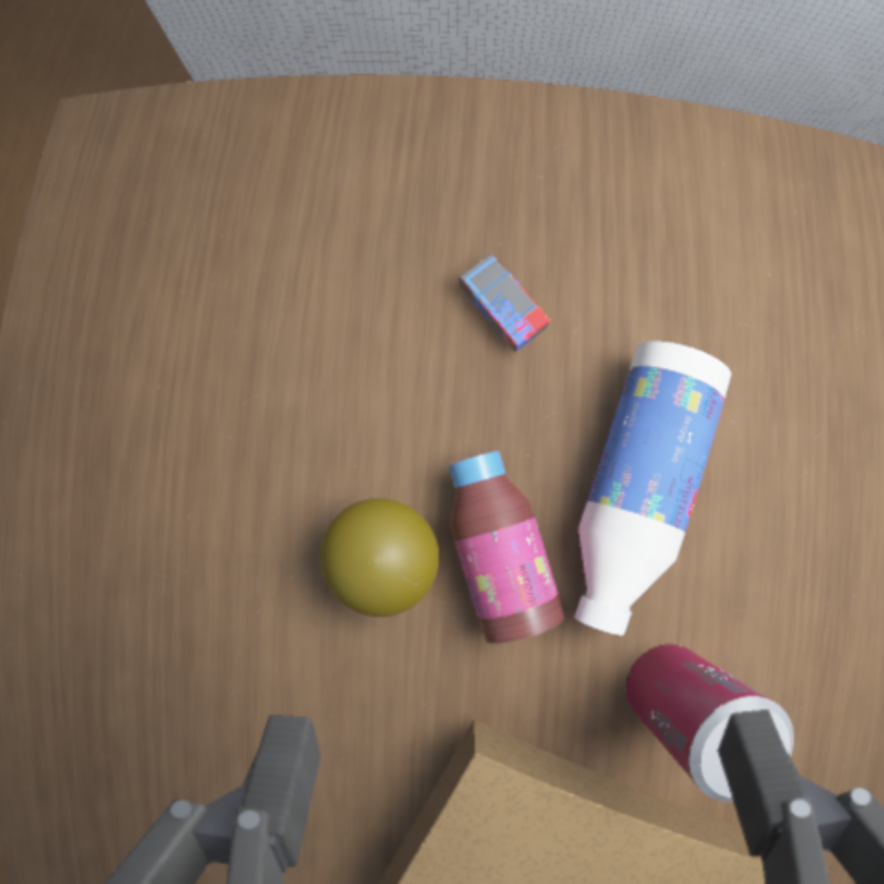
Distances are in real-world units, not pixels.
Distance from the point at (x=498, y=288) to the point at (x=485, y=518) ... 0.140 metres
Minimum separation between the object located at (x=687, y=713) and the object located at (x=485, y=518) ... 0.059 metres
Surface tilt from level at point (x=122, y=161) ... 0°
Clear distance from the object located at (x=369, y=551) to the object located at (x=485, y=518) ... 0.010 metres
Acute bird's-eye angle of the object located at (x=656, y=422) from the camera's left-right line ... 71°
